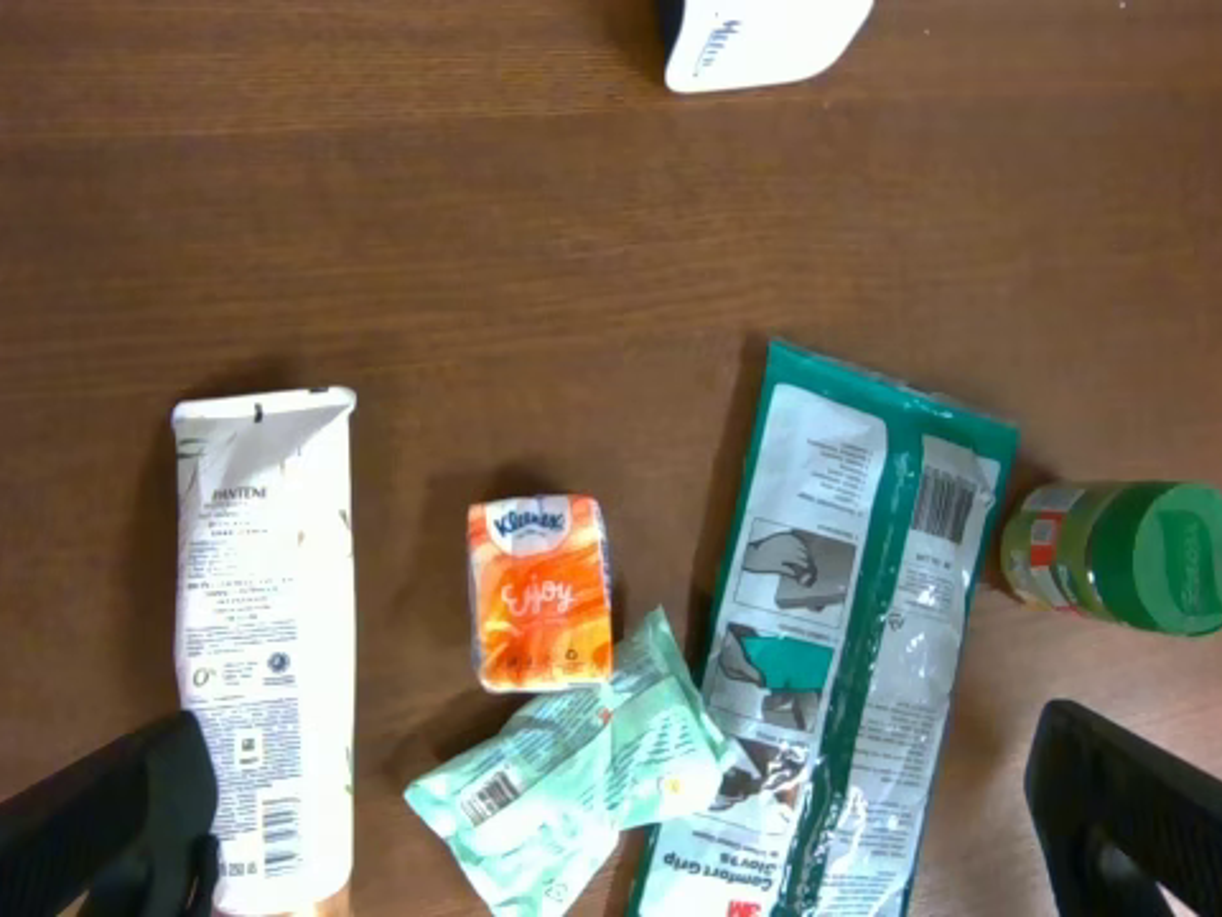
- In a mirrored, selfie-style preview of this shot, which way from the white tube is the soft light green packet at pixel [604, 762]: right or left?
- left
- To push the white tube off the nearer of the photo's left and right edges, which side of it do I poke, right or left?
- right
